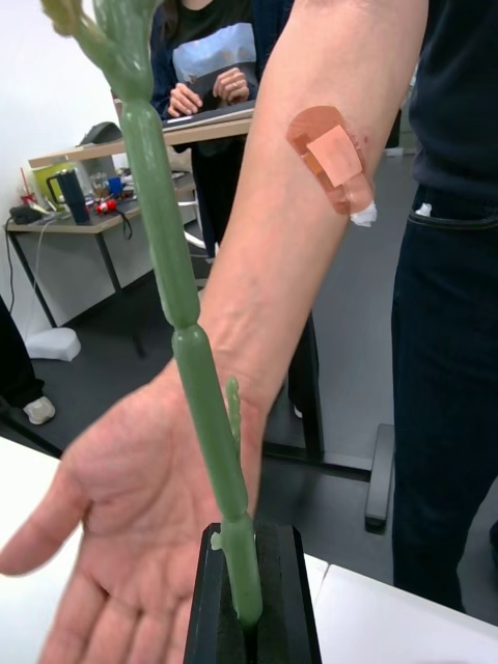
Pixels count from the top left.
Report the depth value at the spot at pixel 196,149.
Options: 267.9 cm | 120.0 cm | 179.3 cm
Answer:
120.0 cm
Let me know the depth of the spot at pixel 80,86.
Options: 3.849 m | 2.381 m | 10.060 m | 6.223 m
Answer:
2.381 m
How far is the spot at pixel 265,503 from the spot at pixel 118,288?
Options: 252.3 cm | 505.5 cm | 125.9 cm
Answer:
125.9 cm
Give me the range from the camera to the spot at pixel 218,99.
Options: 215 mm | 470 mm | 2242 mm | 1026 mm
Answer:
1026 mm
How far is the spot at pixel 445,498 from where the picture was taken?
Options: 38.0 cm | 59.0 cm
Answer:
59.0 cm
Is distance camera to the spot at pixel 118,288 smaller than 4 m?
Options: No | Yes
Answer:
Yes
